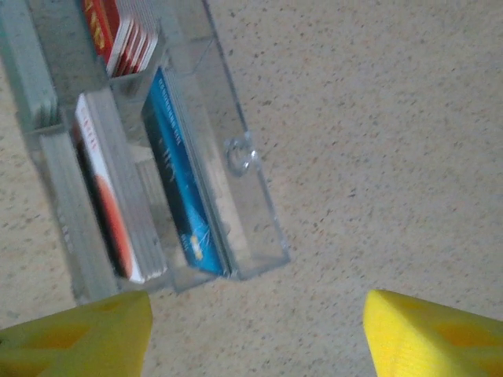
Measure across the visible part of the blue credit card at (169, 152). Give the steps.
Actual span ≈ 8.6 cm
Endpoints: (150, 88), (207, 271)
Span in pixels = √((207 - 150)² + (271 - 88)²) = 192 px
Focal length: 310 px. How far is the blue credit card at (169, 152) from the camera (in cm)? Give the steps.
Distance from the camera = focal length × actual span / span in pixels = 310 × 8.6 / 192 = 13.9 cm
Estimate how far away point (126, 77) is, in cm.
14.2
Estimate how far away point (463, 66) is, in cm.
31.2
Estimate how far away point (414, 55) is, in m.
0.293
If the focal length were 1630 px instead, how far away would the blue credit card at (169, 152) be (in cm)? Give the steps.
Distance from the camera = focal length × actual span / span in pixels = 1630 × 8.6 / 192 = 73.0 cm
